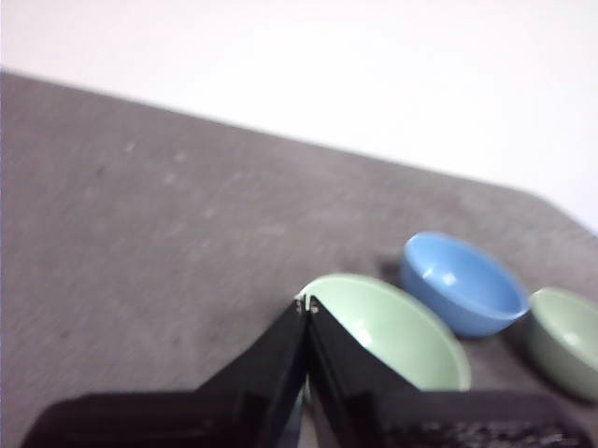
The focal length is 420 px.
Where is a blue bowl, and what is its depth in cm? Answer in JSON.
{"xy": [474, 294], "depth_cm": 51.1}
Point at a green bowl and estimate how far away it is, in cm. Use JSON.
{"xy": [563, 322], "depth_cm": 51.2}
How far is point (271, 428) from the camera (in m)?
0.077
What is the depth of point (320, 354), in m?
0.096
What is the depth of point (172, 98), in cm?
72.9
